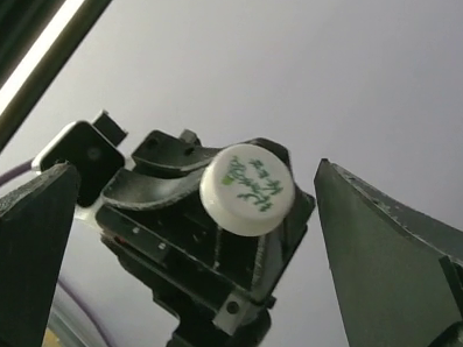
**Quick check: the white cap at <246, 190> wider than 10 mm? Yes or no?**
Yes.

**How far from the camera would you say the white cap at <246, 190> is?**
Roughly 147 mm.

